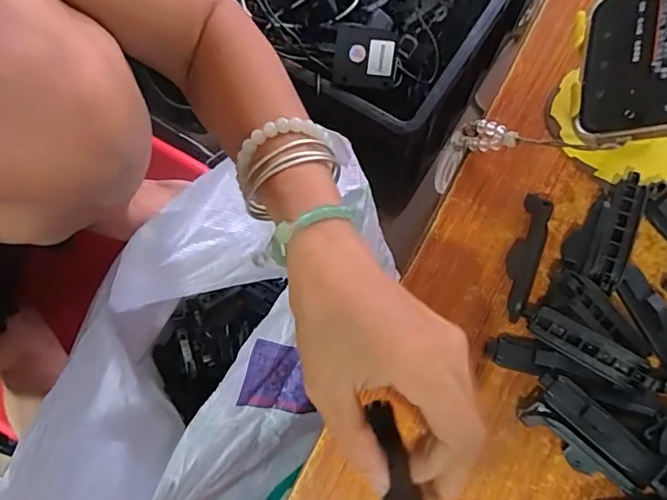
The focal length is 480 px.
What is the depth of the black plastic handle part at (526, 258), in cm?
28.5
